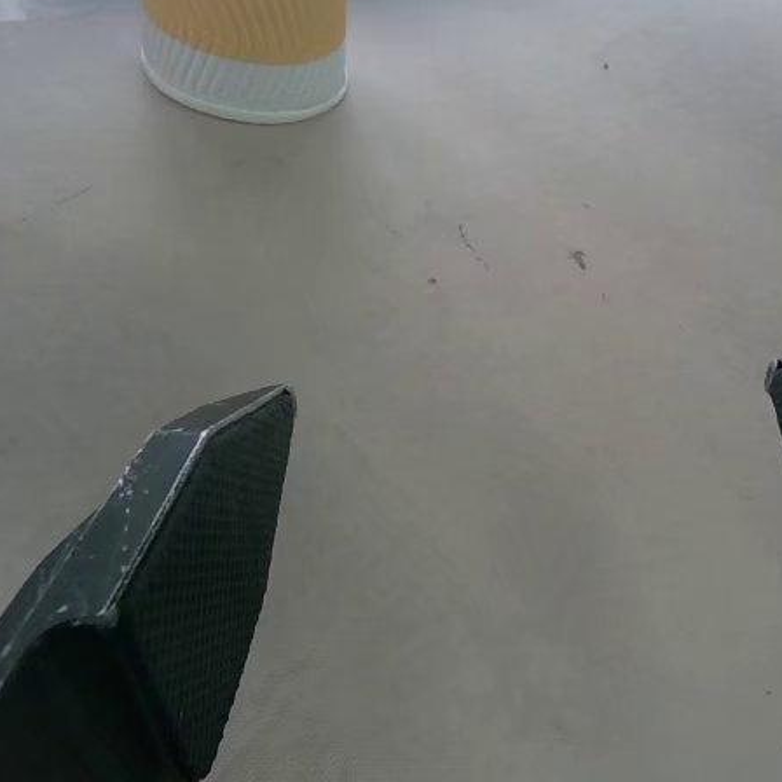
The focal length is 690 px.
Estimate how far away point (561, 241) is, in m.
0.242
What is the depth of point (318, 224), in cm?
21.6
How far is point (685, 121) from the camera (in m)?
0.332
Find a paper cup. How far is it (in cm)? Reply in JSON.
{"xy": [243, 18], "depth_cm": 21.8}
